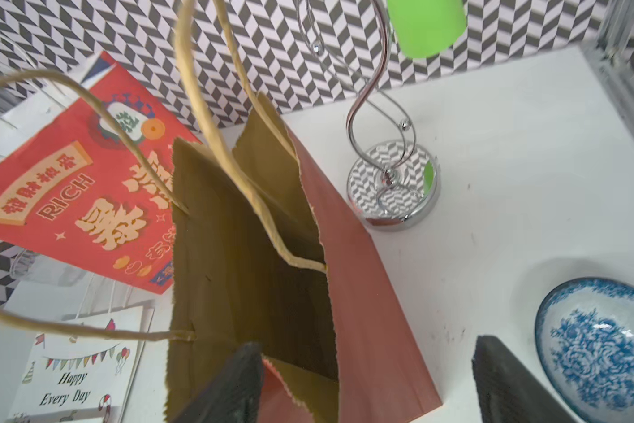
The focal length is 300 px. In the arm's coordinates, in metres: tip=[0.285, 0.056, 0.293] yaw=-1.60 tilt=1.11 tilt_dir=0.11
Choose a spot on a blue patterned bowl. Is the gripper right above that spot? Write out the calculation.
Blue patterned bowl: pixel (623, 347)
Spot straight below the gripper: (420, 395)
Gap right in the image ≈ 0.188 m
Gap up in the image ≈ 0.036 m
Image right, in the arm's axes = (cos(yaw), sin(yaw)) = (cos(-1.60), sin(-1.60)) = (-0.029, -1.000)
Image up, in the arm's axes = (-sin(yaw), cos(yaw)) = (1.000, -0.029)
Move = gap right × image right + gap up × image up = 0.188 × (-0.029, -1.000) + 0.036 × (1.000, -0.029) = (0.031, -0.189) m
Goal = tip + move = (0.285, 0.056) + (0.031, -0.189) = (0.316, -0.133) m
Length of the move = √(0.031² + (-0.189)²) = 0.192 m
Lined up (within 0.02 m)? 0.192 ≥ 0.02, so no
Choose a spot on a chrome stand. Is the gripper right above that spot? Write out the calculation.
Chrome stand: pixel (392, 184)
Spot straight below the gripper: (420, 395)
Gap right in the image ≈ -0.011 m
Gap up in the image ≈ 0.243 m
Image right, in the arm's axes = (cos(yaw), sin(yaw)) = (cos(-1.60), sin(-1.60)) = (-0.029, -1.000)
Image up, in the arm's axes = (-sin(yaw), cos(yaw)) = (1.000, -0.029)
Move = gap right × image right + gap up × image up = -0.011 × (-0.029, -1.000) + 0.243 × (1.000, -0.029) = (0.243, 0.004) m
Goal = tip + move = (0.285, 0.056) + (0.243, 0.004) = (0.528, 0.060) m
Length of the move = √(0.243² + 0.004²) = 0.243 m
Lined up (within 0.02 m)? 0.243 ≥ 0.02, so no
